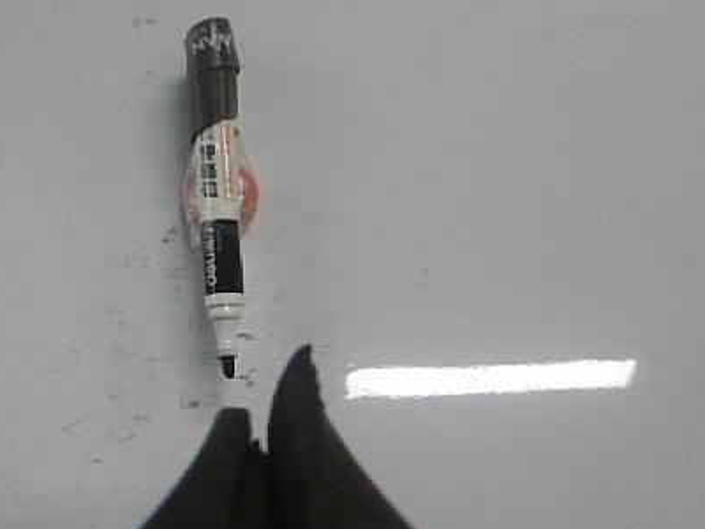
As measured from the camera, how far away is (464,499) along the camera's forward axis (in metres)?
0.33

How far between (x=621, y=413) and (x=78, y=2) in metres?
0.27

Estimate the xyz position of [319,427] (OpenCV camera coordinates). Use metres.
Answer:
(-0.004, 0.021, 0.111)

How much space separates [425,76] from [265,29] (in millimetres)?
70

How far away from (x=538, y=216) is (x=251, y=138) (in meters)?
0.12

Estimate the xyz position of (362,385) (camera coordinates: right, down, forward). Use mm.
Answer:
(4, 47, 335)

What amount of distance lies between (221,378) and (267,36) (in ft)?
0.47

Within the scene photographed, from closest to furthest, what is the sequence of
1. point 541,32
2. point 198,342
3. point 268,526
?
1. point 268,526
2. point 198,342
3. point 541,32

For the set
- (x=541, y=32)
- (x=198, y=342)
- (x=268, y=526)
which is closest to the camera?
(x=268, y=526)

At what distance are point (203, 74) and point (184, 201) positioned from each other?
49 millimetres

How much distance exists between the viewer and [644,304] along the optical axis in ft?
1.15

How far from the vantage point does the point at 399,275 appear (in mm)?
345

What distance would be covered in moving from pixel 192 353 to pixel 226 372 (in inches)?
1.04

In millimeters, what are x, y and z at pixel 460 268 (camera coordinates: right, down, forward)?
(43, 2, 347)

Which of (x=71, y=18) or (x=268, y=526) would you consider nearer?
(x=268, y=526)

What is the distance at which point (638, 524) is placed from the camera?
333mm

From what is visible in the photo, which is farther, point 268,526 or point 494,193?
point 494,193

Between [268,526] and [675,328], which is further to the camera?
[675,328]

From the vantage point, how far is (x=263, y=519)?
111 mm

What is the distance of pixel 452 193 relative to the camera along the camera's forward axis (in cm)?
35.3

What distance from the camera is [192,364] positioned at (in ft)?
1.09

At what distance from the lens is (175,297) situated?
337 millimetres

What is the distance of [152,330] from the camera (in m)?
0.33
